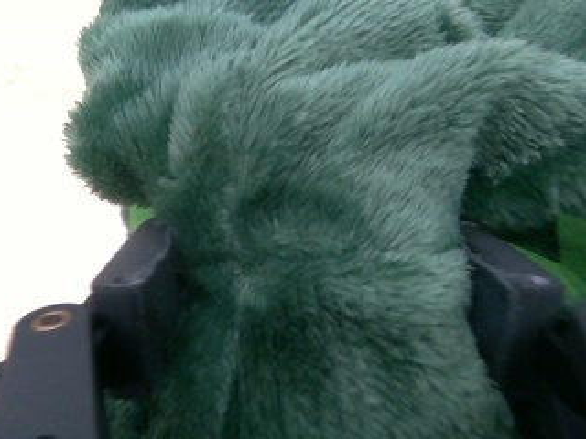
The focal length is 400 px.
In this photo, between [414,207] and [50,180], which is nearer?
[414,207]

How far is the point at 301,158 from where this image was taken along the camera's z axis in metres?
0.081

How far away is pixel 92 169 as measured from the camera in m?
0.089

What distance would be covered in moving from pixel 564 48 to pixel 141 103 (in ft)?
0.318

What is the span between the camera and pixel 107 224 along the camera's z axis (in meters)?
0.115

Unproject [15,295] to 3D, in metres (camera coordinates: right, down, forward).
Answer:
(-0.080, 0.022, 0.109)

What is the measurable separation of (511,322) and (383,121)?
4.4cm

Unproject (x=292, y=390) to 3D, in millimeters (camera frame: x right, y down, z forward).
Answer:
(0, 33, 77)

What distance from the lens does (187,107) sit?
3.31 inches

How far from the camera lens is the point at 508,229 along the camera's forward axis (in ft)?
0.295

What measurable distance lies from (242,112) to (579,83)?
0.216 feet

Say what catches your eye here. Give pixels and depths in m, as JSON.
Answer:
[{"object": "cloth", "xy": [326, 138], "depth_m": 0.081}]

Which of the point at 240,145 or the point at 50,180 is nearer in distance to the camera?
the point at 240,145

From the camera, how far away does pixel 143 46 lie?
0.291 ft

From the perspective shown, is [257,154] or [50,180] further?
[50,180]

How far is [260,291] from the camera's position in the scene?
0.082 meters

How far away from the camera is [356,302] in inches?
3.00

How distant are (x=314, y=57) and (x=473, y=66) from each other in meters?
0.032
